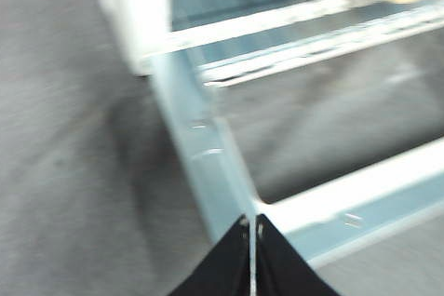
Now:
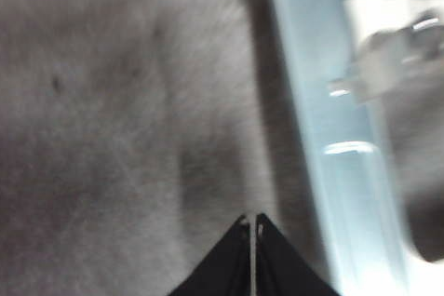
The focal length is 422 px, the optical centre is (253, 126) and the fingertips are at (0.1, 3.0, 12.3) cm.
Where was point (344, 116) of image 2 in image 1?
[203, 137]
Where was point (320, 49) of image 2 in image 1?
[184, 105]
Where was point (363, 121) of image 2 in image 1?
[215, 139]
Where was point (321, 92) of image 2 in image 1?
[187, 128]
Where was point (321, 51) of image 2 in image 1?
[184, 105]
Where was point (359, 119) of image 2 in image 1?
[212, 138]
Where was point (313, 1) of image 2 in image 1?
[180, 80]
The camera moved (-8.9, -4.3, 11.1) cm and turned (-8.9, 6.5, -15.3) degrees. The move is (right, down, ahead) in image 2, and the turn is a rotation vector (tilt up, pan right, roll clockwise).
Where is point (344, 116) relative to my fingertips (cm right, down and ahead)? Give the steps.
Match in image 1: (203, 137)
Lens distortion: small
With the camera's turn undone = (203, 137) rotated by (8.9, -6.5, 15.3) degrees = (161, 51)
Shift in x = 161 - 344 = -183 px
Pixels from centre = 161 - 253 = -92 px
Depth = (focal length * move right - pixels from centre * move ahead) / shift = (422 * (-8.9) - (-92) * 11.1) / (-183) = (-3755.8 - (-1021.2)) / (-183) = -2734.6 / (-183) = 14.9 cm
Right of the camera = (x - centre x) * depth / focal length = (344 - 253) * 14.9 / 422 = 3.2 cm
Down from the camera = (y - centre y) * depth / focal length = (116 - 126) * 14.9 / 422 = -0.4 cm
Offset = (right, down, depth) - fingertips = (3.2, -0.4, 14.9) - (0.1, 3.0, 12.3) = (3.1, -3.4, 2.6) cm
Would the fingertips close on that exact spot? no
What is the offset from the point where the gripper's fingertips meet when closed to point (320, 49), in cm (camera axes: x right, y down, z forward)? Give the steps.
Match in image 1: (184, 105)
Lens distortion: small
With the camera's turn undone = (184, 105) rotated by (8.9, -6.5, 15.3) degrees = (149, 12)
Shift in x = 149 - 320 = -171 px
Pixels from centre = 149 - 253 = -104 px
Depth = (focal length * move right - pixels from centre * move ahead) / shift = (422 * (-8.9) - (-104) * 11.1) / (-171) = (-3755.8 - (-1154.4)) / (-171) = -2601.4 / (-171) = 15.2 cm
Right of the camera = (x - centre x) * depth / focal length = (320 - 253) * 15.2 / 422 = 2.4 cm
Down from the camera = (y - centre y) * depth / focal length = (49 - 126) * 15.2 / 422 = -2.8 cm
Offset = (right, down, depth) - fingertips = (2.4, -2.8, 15.2) - (0.1, 3.0, 12.3) = (2.3, -5.8, 2.9) cm
Would the fingertips close on that exact spot? no
